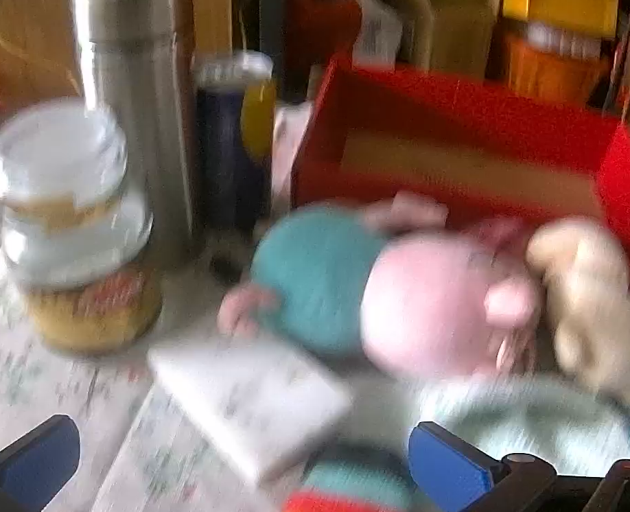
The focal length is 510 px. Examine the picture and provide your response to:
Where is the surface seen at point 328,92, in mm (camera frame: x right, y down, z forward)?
(13, -134, 405)

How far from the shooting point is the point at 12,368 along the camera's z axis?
0.265m

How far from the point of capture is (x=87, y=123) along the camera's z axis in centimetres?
21.9

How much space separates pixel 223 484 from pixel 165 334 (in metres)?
0.101

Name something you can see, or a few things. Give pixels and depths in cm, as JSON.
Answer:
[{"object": "dark can", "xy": [234, 133], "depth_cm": 30.0}, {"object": "steel flask", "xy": [138, 106], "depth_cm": 24.2}, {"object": "cream plush", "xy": [591, 305], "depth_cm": 22.7}, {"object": "white flat packet", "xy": [255, 401], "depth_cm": 22.7}, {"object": "open red box", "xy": [488, 147], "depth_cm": 45.4}]

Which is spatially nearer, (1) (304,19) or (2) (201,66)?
(2) (201,66)

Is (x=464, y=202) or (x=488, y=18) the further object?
(x=488, y=18)

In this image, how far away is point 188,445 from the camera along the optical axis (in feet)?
0.799

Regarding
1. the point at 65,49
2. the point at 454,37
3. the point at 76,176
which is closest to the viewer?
the point at 76,176

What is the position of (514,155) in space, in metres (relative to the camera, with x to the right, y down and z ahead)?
(0.189, -0.097, 0.453)

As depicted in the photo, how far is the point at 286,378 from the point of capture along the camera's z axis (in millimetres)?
235

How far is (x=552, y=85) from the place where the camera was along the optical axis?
2.648 ft

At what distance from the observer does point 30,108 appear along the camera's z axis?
2.499ft

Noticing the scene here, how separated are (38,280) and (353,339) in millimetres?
150

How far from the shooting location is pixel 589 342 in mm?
219

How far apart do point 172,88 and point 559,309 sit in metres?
0.225

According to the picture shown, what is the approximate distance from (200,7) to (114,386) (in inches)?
23.03

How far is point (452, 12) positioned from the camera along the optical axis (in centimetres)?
73.6
